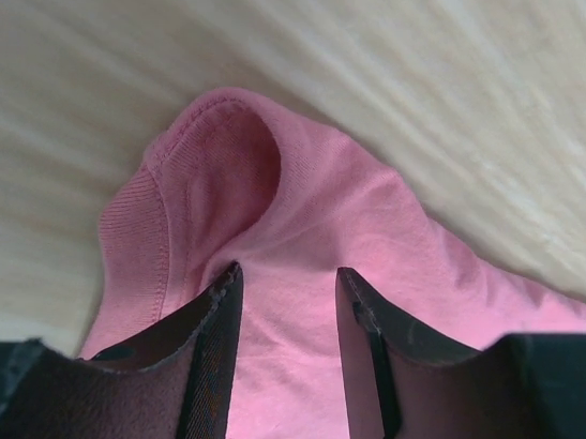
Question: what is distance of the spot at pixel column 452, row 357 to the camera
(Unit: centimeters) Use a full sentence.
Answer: Measured from the camera, the spot at pixel column 452, row 357 is 6.9 centimeters away.

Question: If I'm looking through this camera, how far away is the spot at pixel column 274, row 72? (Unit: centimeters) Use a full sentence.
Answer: From the lens, the spot at pixel column 274, row 72 is about 11.9 centimeters away.

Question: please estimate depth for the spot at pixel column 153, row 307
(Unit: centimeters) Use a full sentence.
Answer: From where the picture was taken, the spot at pixel column 153, row 307 is about 13.6 centimeters away.

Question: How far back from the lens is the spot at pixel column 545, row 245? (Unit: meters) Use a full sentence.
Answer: Relative to the camera, the spot at pixel column 545, row 245 sits at a depth of 0.208 meters.

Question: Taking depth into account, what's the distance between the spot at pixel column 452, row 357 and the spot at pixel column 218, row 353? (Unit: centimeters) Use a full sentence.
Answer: Measured in 3D, the distance from the spot at pixel column 452, row 357 to the spot at pixel column 218, row 353 is 5.0 centimeters.

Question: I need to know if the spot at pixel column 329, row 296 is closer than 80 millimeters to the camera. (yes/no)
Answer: no

